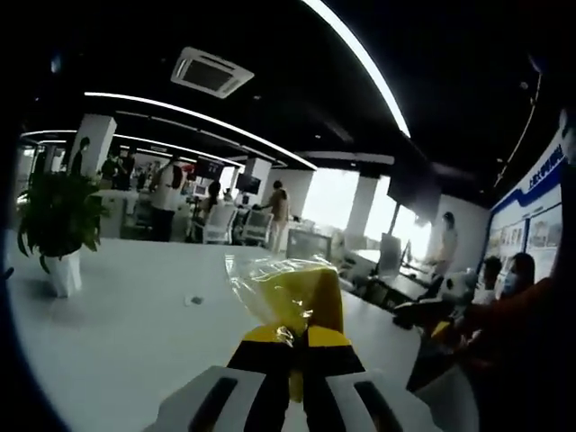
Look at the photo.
> Of pixel (242,227) and pixel (241,159), is the latter farther from the camera?
yes
> Of pixel (256,239) and pixel (356,166), is the latter farther from the camera?
yes
> Of pixel (345,143) and pixel (372,331), is the latter farther from the camera?
no
> What distance is pixel (373,190) from the camera at?
Roughly 3.67 m.
> Distance from pixel (356,166) to pixel (241,159)?
Straight line: 3.30 m.
